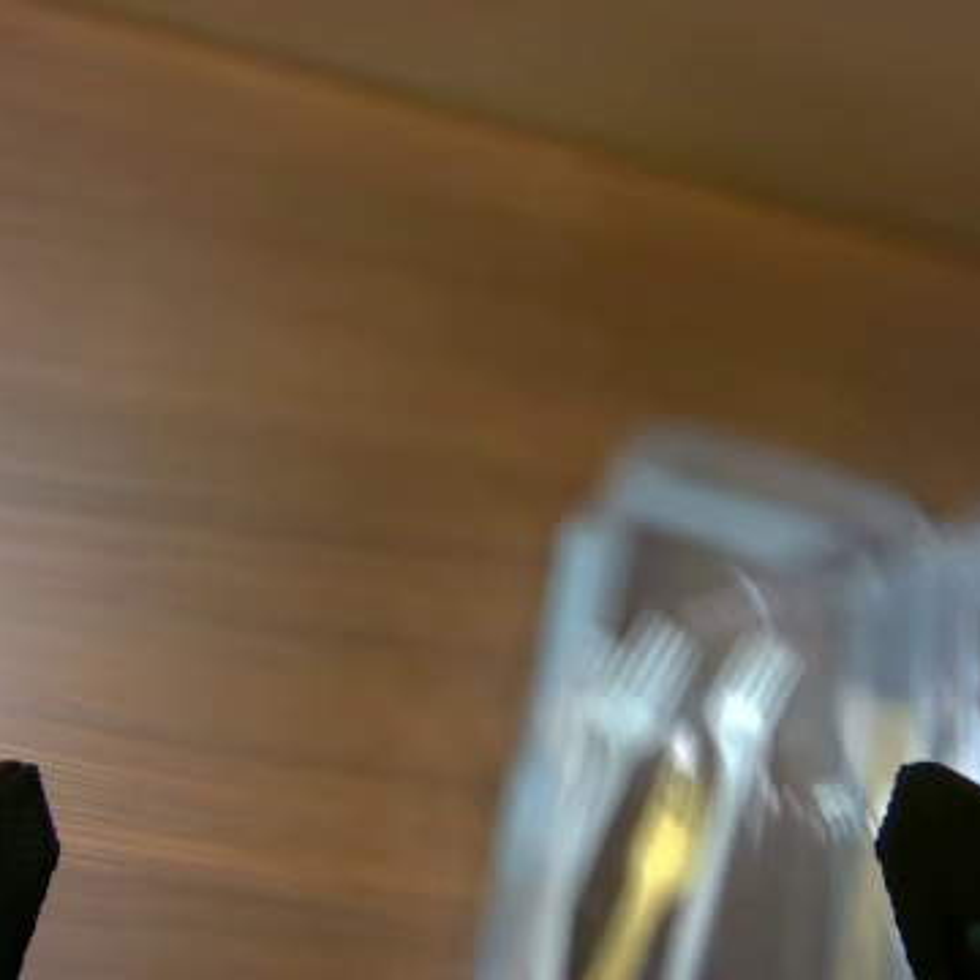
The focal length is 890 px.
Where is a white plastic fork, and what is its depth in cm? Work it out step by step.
Pixel: (627, 692)
Endpoints: (539, 897), (659, 616)
Size in pixels = √((659 - 539)² + (897 - 616)²) = 306 px
Physical size ≈ 13.4 cm
Distance = focal length · physical size / size in pixels = 890 · 13.4 / 306 = 39.0 cm
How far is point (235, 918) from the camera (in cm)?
34.9
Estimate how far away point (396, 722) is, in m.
0.38
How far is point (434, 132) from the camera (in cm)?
46.1
